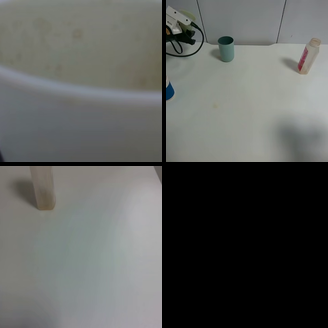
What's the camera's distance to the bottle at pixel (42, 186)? Somewhere near 44.1 centimeters.
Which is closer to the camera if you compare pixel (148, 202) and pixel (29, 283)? That would be pixel (29, 283).
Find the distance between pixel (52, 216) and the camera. It's 48.7 centimeters away.
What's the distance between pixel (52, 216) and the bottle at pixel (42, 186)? My estimate is 7.6 centimeters.
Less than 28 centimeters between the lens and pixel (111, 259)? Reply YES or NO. NO
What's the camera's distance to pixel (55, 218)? The camera is 48.3 centimeters from pixel (55, 218).
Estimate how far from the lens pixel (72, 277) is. That's 38.9 centimeters.
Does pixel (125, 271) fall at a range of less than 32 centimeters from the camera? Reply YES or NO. NO
